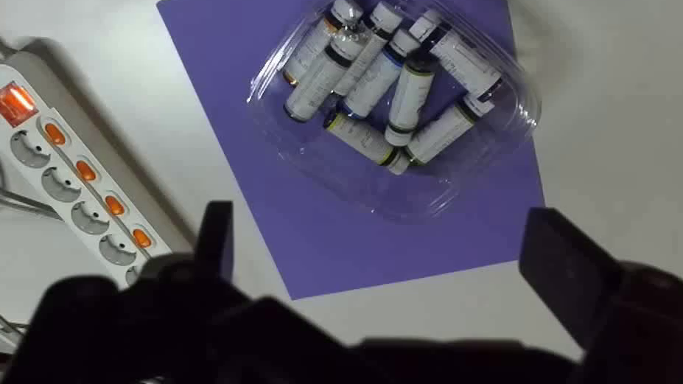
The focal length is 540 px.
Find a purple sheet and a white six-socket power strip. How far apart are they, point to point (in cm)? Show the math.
Purple sheet: pixel (340, 250), depth ≈ 54.0 cm
White six-socket power strip: pixel (43, 133), depth ≈ 48.3 cm
Difference in the image plane ≈ 29.6 cm
Depth difference = 54.0 − 48.3 = 5.7 cm
Total distance = √(difference in the image plane² + depth difference²) = √(29.6² + 5.7²) = 30.1 cm
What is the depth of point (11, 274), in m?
0.637
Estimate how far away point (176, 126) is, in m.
0.501
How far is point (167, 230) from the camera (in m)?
0.538
